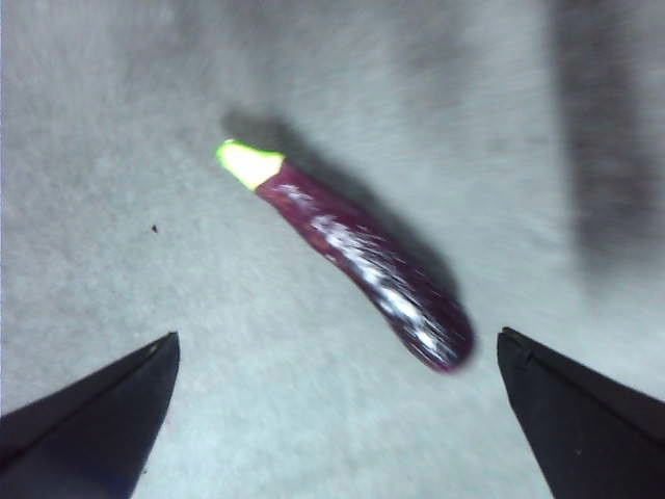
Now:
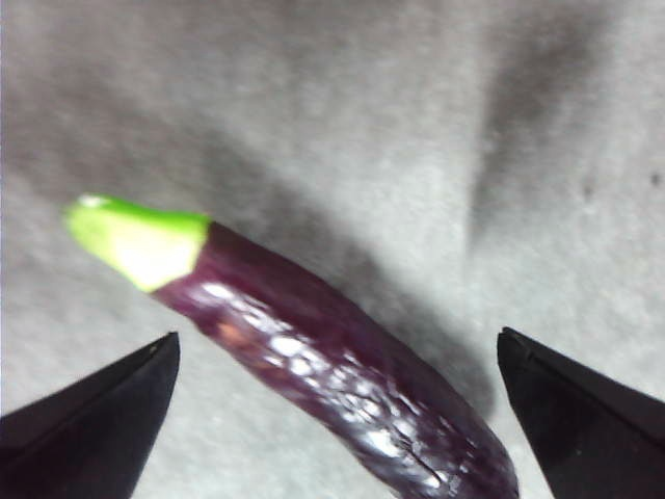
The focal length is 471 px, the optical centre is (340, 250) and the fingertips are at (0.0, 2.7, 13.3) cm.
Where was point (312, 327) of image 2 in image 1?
[337, 211]
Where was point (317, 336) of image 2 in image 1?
[340, 216]
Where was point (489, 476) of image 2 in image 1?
[450, 311]
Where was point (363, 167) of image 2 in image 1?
[361, 134]
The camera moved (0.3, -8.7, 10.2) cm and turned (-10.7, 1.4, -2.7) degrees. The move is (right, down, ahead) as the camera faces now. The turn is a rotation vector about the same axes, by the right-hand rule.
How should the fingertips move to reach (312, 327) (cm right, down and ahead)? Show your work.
Match in image 1: (337, 211)
Lens distortion: small
Without the rotation = (337, 211) rotated by (10.7, -1.4, 2.7) degrees = (329, 120)
Parallax in y = 120 − 327 = -207 px
Pixels from centre = 120 − 250 = -130 px
Depth = (focal length × move down − pixels from centre × move ahead) ÷ parallax = (471 × (-8.7) − (-130) × 10.2) ÷ (-207) = (-4097.7 − (-1326)) ÷ (-207) = -2771.7 ÷ (-207) = 13.4 cm
Right of the camera = (x − centre x) × depth ÷ focal length = (312 − 340) × 13.4 ÷ 471 = -0.8 cm
Down from the camera = (y − centre y) × depth ÷ focal length = (327 − 250) × 13.4 ÷ 471 = 2.2 cm
Offset = (right, down, depth) − fingertips = (-0.8, 2.2, 13.4) − (0.0, 2.7, 13.3) = (-0.8, -0.5, 0.1) cm
If I closed now, would that point be between the fingertips? yes
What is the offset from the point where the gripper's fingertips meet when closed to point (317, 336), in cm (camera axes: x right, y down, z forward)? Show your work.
Match in image 1: (340, 216)
Lens distortion: small
Without the rotation = (340, 216) rotated by (10.7, -1.4, 2.7) degrees = (332, 125)
Parallax in y = 125 − 336 = -211 px
Pixels from centre = 125 − 250 = -125 px
Depth = (focal length × move down − pixels from centre × move ahead) ÷ parallax = (471 × (-8.7) − (-125) × 10.2) ÷ (-211) = (-4097.7 − (-1275)) ÷ (-211) = -2822.7 ÷ (-211) = 13.4 cm
Right of the camera = (x − centre x) × depth ÷ focal length = (317 − 340) × 13.4 ÷ 471 = -0.7 cm
Down from the camera = (y − centre y) × depth ÷ focal length = (336 − 250) × 13.4 ÷ 471 = 2.4 cm
Offset = (right, down, depth) − fingertips = (-0.7, 2.4, 13.4) − (0.0, 2.7, 13.3) = (-0.7, -0.3, 0.1) cm
If I closed now, would that point be between the fingertips? yes
